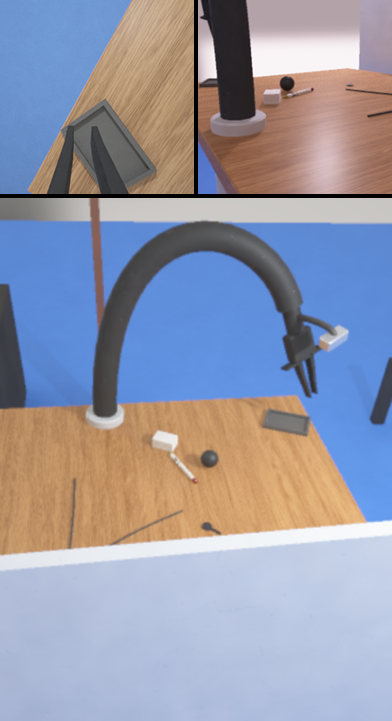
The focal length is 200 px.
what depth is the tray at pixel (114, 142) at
That's 10.4 in.
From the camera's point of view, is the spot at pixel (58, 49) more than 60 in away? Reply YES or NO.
NO
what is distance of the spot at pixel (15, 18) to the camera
43.9 in from the camera.
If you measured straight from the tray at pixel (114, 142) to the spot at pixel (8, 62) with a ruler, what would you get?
It comes to 42.3 in.
